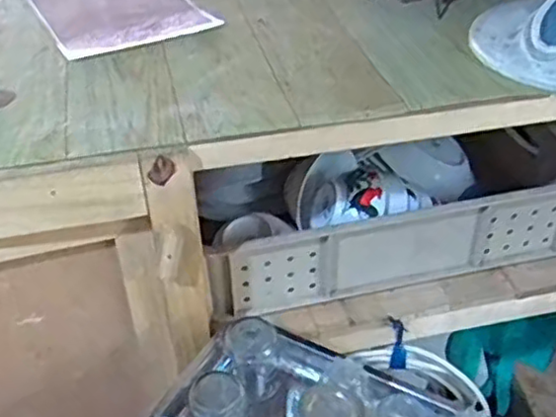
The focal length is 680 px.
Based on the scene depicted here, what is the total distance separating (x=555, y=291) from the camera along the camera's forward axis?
1023mm

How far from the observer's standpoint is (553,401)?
1.366 metres

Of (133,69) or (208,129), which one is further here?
(133,69)

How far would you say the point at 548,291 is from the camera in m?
1.015

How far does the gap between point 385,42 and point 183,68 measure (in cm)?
27.0

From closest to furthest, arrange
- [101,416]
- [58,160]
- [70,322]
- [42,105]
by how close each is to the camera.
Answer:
[58,160] < [42,105] < [70,322] < [101,416]

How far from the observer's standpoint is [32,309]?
2.740 ft

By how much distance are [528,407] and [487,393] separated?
94 mm

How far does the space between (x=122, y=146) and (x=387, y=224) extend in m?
0.384

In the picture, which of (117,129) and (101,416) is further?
(101,416)

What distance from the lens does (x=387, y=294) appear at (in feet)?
3.283

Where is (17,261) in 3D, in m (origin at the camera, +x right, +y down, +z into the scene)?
(-0.302, 0.061, 0.781)

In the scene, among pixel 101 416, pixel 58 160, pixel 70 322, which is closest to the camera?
pixel 58 160

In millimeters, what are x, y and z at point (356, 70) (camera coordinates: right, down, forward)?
(96, -170, 837)

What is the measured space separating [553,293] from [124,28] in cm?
73.4

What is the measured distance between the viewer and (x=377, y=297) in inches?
39.13

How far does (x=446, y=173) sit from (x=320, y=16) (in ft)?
1.130

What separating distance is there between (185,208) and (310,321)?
0.290m

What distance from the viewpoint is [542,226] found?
40.01 inches

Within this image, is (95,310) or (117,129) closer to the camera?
(117,129)

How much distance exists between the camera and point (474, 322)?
101.3 centimetres

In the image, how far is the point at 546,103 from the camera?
805 millimetres

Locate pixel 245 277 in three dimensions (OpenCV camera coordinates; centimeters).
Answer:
(-4.4, 9.3, 92.0)
